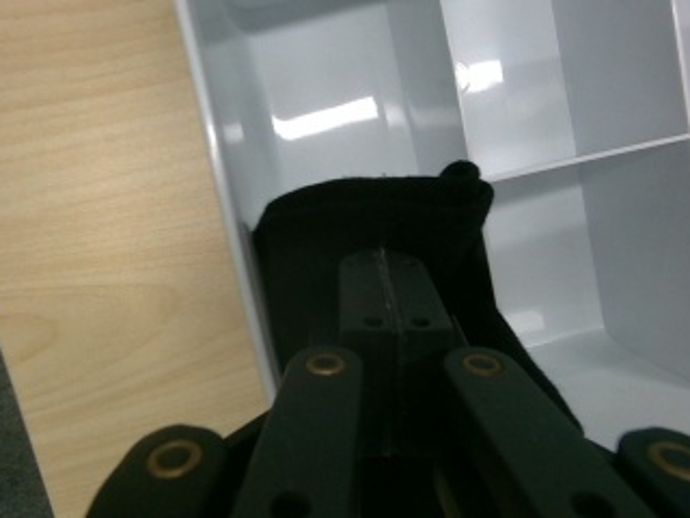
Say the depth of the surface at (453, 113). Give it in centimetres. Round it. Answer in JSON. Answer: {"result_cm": 13}
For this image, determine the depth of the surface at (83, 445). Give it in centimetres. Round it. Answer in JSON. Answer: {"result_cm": 18}
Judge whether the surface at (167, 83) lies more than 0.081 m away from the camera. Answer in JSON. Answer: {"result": true}
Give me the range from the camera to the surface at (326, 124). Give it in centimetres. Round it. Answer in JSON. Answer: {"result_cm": 17}
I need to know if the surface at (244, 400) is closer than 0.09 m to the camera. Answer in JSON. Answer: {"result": false}
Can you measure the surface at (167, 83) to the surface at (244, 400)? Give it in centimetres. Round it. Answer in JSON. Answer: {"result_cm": 12}
